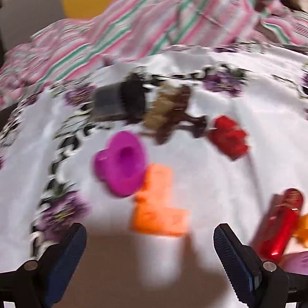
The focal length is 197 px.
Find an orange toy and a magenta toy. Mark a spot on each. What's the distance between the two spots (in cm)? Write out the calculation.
Orange toy: pixel (160, 207), depth ≈ 15.5 cm
Magenta toy: pixel (121, 162), depth ≈ 17.5 cm
Gap in the image plane ≈ 5.0 cm
Depth gap = 17.5 - 15.5 = 2.0 cm
Distance = sqrt(gap in the image plane^2 + depth gap^2) = sqrt(5.0^2 + 2.0^2) = 5.4 cm
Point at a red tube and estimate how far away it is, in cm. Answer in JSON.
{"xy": [279, 223], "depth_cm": 13.0}
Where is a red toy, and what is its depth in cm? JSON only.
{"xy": [230, 137], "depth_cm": 18.0}
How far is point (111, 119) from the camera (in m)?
0.250
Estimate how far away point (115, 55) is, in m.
0.480
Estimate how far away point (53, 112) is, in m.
0.286
